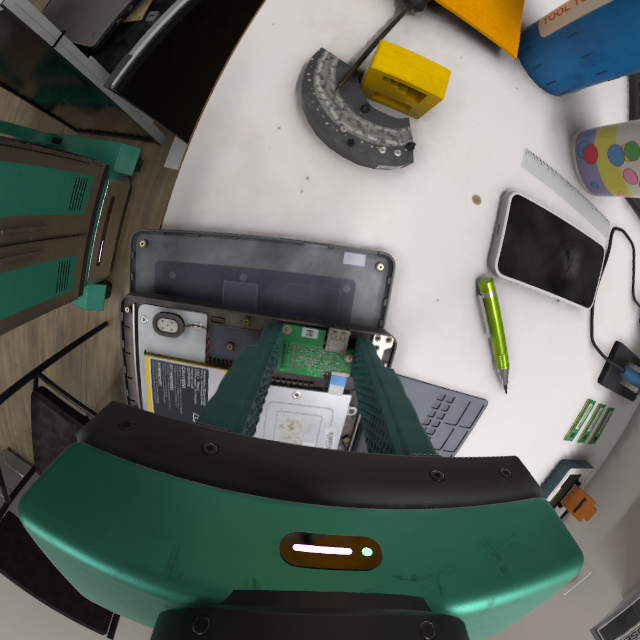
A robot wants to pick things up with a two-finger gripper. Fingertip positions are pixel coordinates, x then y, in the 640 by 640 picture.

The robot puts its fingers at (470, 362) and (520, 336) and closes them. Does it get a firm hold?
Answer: Yes

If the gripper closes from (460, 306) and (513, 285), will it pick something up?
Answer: No

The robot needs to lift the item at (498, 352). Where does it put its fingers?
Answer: [[477, 349], [509, 331]]

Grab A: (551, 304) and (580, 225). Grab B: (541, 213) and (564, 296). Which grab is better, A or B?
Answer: A

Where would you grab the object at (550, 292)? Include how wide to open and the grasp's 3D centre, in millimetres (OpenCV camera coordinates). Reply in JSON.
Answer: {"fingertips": [[542, 302], [562, 212]], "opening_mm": 90, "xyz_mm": [221, -59, 222]}

